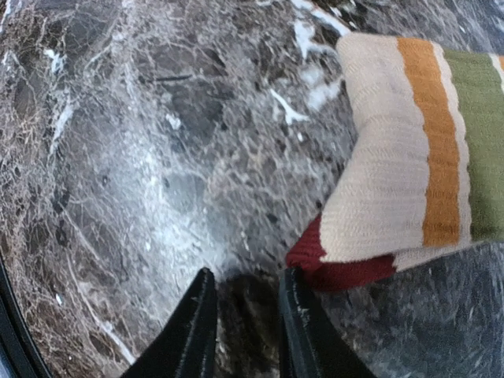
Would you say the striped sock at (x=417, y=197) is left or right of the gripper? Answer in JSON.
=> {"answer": "right"}
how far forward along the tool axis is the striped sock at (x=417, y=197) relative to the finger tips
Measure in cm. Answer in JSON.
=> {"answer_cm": 1.1}
